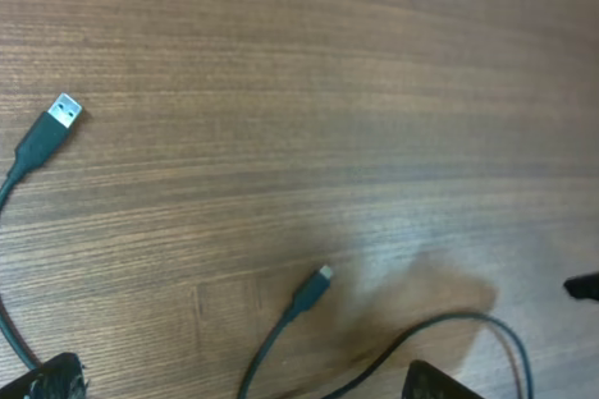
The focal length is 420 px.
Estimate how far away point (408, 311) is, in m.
0.283
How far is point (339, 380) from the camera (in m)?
0.257
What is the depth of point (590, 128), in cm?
38.4
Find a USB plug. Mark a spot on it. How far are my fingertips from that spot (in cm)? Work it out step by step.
Where the fingertips would meet: at (244, 378), depth ~ 9.5 cm
USB plug: at (50, 129), depth ~ 20.4 cm
Ahead = object depth - fingertip depth = 20.4 - 9.5 = 10.9 cm
Right of the fingertips ~ -9.7 cm
Down from the fingertips ~ -8.4 cm
Total distance = sqrt(ahead**2 + right**2 + down**2) = sqrt(10.9**2 + (-9.7)**2 + (-8.4)**2) = 16.8 cm
